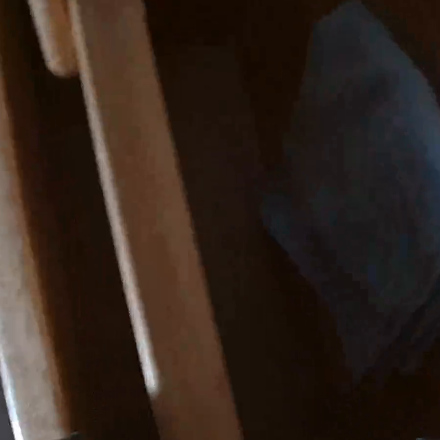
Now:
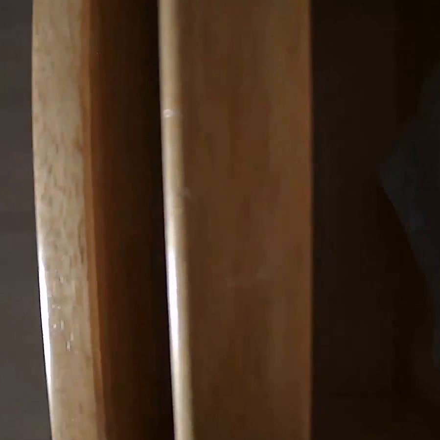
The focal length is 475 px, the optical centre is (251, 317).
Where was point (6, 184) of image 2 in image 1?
out of view
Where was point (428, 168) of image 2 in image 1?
[301, 204]
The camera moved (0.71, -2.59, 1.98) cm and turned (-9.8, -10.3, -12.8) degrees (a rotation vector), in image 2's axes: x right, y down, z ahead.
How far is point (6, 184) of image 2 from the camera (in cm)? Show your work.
Same point in image 1: out of view, so can't triangulate
Estimated depth ≈ 86.8 cm
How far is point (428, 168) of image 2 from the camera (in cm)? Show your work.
Same point in image 1: (301, 204)
Lens distortion: too large to triangulate
Estimated depth ≈ 26.8 cm
